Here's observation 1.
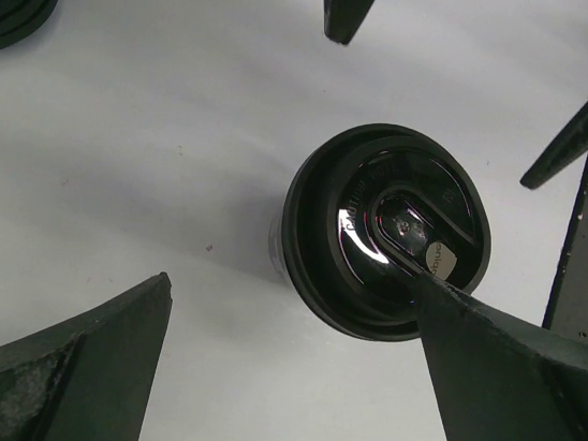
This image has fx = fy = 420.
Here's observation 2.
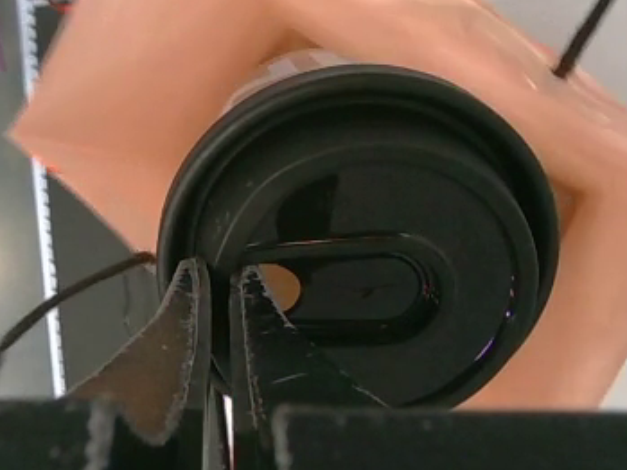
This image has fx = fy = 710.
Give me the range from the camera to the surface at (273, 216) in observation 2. 148 mm
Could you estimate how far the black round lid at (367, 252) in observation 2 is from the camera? 153 mm
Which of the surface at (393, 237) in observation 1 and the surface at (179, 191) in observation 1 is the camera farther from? the surface at (179, 191) in observation 1
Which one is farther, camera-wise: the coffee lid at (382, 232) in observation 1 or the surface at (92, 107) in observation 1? the surface at (92, 107) in observation 1
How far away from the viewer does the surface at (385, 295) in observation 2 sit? 163 mm
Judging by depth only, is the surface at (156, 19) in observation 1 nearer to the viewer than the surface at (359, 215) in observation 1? no
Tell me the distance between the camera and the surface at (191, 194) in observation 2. 149 mm
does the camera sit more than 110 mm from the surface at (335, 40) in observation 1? yes
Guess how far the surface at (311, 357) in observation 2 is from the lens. 92 mm
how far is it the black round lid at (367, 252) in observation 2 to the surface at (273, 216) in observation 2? 22 mm
